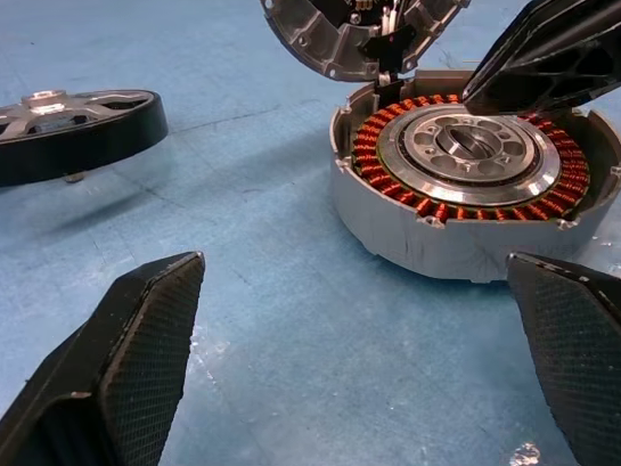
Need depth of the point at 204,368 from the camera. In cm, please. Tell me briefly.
Roughly 12.7 cm from the viewpoint.

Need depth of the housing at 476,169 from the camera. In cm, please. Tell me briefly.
Roughly 14.2 cm from the viewpoint.

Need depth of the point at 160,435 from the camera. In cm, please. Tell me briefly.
Roughly 7.9 cm from the viewpoint.

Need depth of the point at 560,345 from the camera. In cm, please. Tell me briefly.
Roughly 8.3 cm from the viewpoint.

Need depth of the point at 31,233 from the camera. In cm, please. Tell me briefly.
Roughly 17.0 cm from the viewpoint.

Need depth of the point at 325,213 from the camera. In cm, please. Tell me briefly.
Roughly 17.1 cm from the viewpoint.

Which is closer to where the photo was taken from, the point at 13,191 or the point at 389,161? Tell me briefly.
Going with the point at 389,161.

